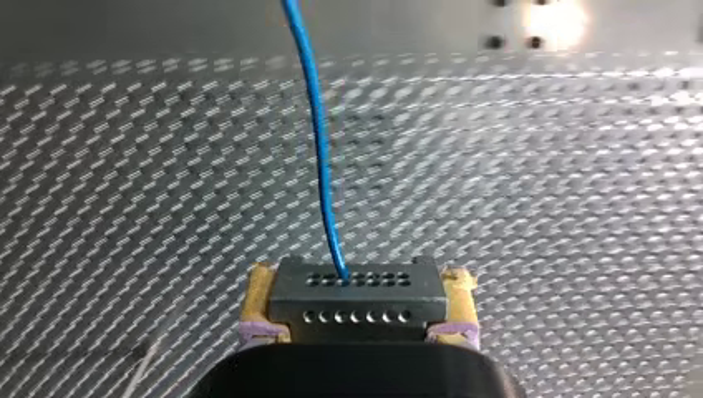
**Work out how far the surface at (x=579, y=357) is from the camera's viewpoint. [m] Number only.**
0.497

**What's the camera depth reading for the surface at (x=428, y=110) in m? Number only.**
0.399

**Compared to the surface at (x=349, y=83), how much farther from the lens is the surface at (x=10, y=320) in m? Number only.**
0.083

**Q: distance between the surface at (x=478, y=204) and the surface at (x=428, y=110) in m? Number only.**
0.095

**Work out which of the surface at (x=383, y=40) and the surface at (x=479, y=249) is closer to the camera.**
surface at (x=383, y=40)

